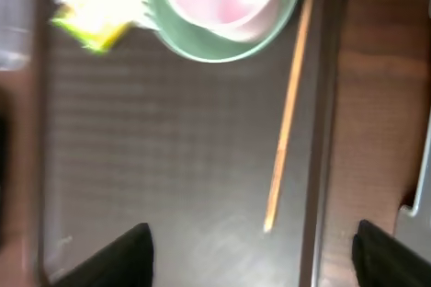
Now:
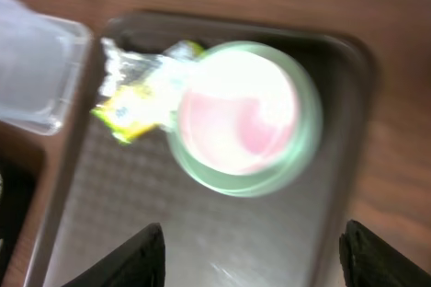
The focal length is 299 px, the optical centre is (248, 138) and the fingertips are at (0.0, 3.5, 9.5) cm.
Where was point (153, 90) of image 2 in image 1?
out of view
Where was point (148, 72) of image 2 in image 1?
out of view
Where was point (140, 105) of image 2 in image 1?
[106, 2]
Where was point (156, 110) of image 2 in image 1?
[126, 5]
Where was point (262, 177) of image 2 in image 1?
[254, 44]
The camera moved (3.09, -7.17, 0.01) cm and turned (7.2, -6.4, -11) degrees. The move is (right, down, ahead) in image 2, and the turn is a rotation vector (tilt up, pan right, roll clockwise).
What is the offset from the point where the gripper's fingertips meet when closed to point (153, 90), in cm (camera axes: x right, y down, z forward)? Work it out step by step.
Match in image 1: out of view, so can't triangulate
Estimated depth ≈ 27.2 cm
Right of the camera = (x - centre x) × depth / focal length = (153 - 248) × 27.2 / 299 = -8.6 cm
Down from the camera = (y - centre y) × depth / focal length = (90 - 138) × 27.2 / 299 = -4.4 cm
Offset = (right, down, depth) - fingertips = (-8.6, -4.4, 27.2) - (0.0, 3.5, 9.5) = (-8.6, -7.9, 17.7) cm
Between the fingers? no
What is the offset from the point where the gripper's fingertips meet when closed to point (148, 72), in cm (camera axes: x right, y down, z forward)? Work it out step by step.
Match in image 1: out of view, so can't triangulate
Estimated depth ≈ 27.7 cm
Right of the camera = (x - centre x) × depth / focal length = (148 - 248) × 27.7 / 299 = -9.3 cm
Down from the camera = (y - centre y) × depth / focal length = (72 - 138) × 27.7 / 299 = -6.1 cm
Offset = (right, down, depth) - fingertips = (-9.3, -6.1, 27.7) - (0.0, 3.5, 9.5) = (-9.3, -9.6, 18.2) cm
Between the fingers? no
